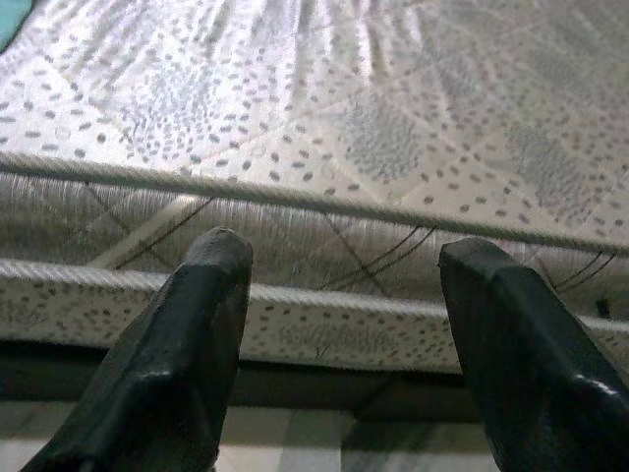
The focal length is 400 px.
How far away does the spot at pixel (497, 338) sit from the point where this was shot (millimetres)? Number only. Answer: 72
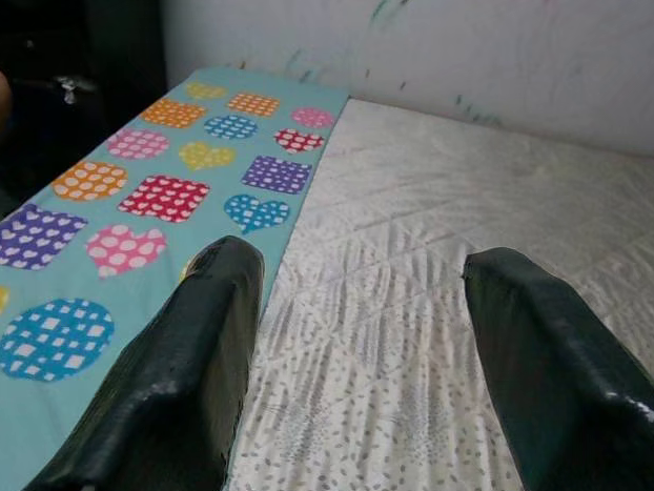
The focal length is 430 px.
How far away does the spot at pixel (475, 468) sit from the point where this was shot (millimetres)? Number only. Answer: 506
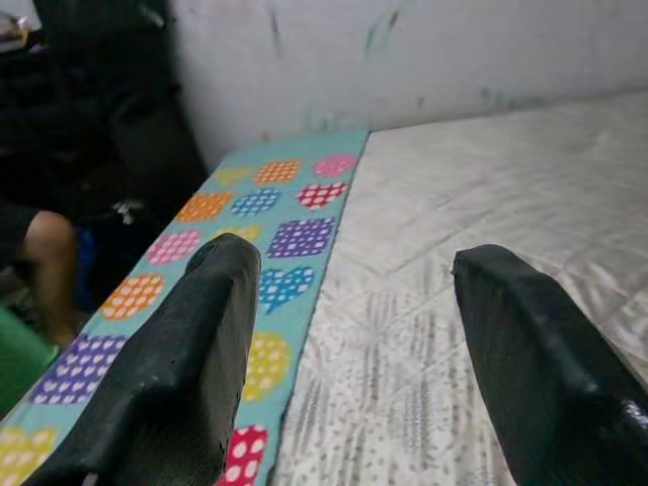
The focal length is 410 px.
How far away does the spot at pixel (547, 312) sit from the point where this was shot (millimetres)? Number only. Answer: 68
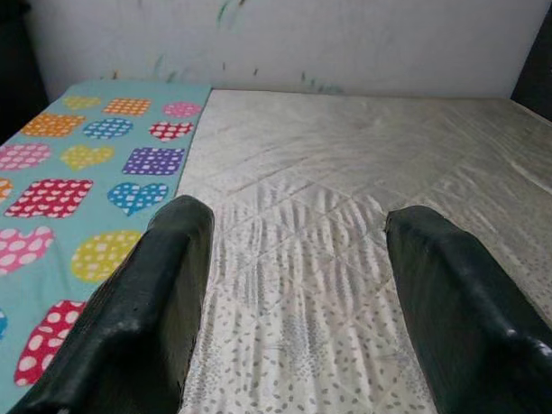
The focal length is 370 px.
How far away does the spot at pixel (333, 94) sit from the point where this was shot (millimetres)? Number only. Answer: 1456
